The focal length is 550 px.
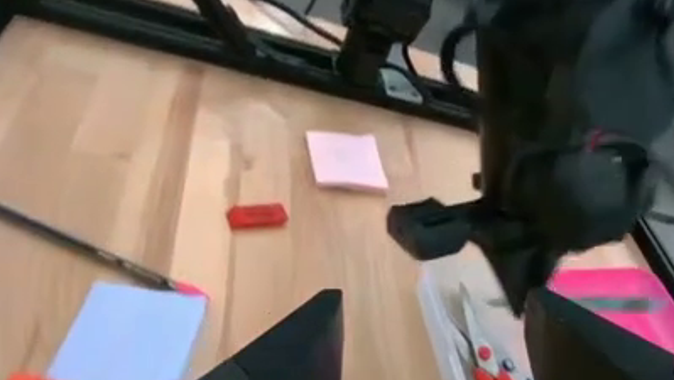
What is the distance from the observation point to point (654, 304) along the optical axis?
1.719 feet

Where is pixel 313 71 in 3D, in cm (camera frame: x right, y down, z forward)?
(-2.5, -13.5, 64.0)

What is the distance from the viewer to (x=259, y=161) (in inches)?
20.82

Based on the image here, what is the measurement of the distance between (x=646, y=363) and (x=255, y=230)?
410 mm

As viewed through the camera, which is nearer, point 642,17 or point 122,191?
point 642,17

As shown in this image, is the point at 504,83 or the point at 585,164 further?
the point at 504,83

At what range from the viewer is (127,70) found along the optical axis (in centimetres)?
56.1

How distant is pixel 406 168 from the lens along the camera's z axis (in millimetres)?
598

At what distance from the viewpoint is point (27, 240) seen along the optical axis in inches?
15.39

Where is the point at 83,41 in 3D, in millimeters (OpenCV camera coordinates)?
(-251, -147, 571)

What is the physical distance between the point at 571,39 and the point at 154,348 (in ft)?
0.990

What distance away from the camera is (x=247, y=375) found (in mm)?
69

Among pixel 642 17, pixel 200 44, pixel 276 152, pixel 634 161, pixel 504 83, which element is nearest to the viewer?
pixel 642 17

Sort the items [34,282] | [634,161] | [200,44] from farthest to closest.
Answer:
[200,44], [34,282], [634,161]

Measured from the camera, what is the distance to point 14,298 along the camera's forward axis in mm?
358

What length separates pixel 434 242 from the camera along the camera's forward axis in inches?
12.44

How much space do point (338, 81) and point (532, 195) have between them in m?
0.374

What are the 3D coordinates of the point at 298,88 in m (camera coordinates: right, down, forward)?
(-0.043, -0.116, 0.640)

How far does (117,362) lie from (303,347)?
304mm

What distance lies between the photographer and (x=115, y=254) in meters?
0.405

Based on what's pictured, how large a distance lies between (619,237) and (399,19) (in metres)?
0.366

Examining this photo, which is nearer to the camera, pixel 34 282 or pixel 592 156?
pixel 592 156

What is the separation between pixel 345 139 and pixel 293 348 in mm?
510
